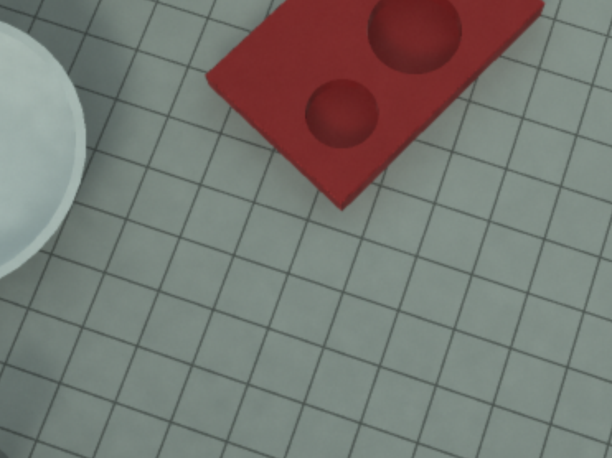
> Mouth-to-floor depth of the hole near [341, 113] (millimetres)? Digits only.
6
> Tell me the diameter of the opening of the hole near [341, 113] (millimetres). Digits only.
22
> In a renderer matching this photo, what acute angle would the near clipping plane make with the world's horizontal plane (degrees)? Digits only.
14
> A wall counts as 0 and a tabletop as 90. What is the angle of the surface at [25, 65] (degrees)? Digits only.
37
